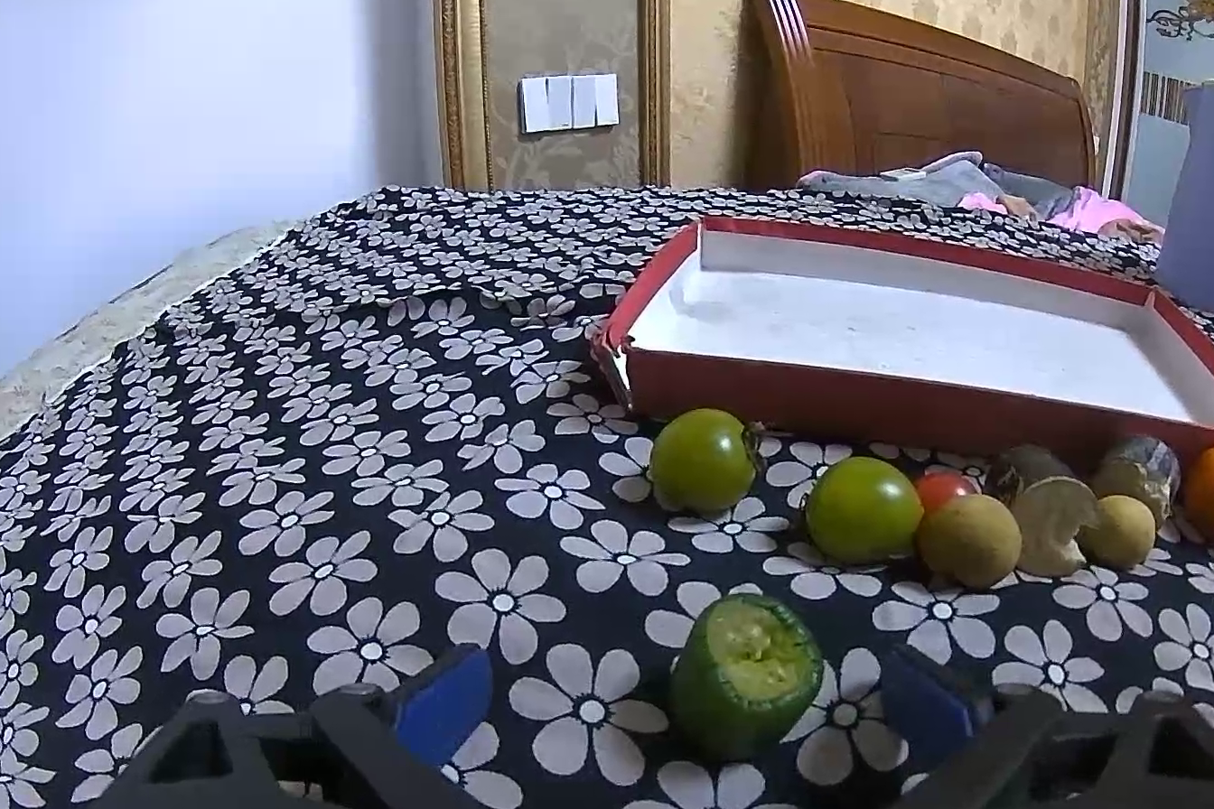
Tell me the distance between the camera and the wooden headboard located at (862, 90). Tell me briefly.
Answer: The wooden headboard located at (862, 90) sits about 1231 mm away.
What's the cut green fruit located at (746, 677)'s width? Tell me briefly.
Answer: roughly 36 mm
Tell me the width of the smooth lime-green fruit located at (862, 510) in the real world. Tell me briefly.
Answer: Just about 33 mm.
